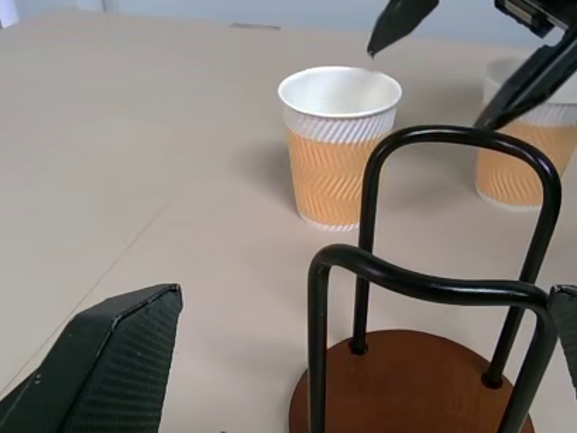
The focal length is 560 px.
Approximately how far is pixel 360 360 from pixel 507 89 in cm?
14.9

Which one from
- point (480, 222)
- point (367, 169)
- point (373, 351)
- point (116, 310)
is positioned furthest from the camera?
point (480, 222)

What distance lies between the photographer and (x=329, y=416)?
0.751 feet

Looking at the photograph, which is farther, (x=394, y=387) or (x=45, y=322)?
(x=45, y=322)

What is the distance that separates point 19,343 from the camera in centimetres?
28.3

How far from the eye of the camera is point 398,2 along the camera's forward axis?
30.3cm

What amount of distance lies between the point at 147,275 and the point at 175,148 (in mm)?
153

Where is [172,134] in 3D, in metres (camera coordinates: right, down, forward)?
(-0.095, -0.067, 0.471)

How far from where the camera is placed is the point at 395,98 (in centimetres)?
33.0

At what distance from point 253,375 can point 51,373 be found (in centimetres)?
20.0

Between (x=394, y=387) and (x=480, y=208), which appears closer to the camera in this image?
(x=394, y=387)

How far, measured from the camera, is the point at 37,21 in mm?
797

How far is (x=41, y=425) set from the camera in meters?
0.061

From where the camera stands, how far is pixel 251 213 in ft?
1.227

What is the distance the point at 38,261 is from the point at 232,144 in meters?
0.178

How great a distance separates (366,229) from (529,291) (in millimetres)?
91

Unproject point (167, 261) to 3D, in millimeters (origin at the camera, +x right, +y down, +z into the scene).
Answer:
(-72, 27, 334)

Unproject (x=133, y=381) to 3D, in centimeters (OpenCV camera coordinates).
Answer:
(-2.2, 2.4, 7.9)

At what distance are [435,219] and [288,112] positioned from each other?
12.3 centimetres

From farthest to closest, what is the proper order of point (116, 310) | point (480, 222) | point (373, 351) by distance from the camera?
point (480, 222) > point (373, 351) > point (116, 310)

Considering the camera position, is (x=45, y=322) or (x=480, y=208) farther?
(x=480, y=208)

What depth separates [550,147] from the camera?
335 millimetres

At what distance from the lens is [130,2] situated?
2.996 ft
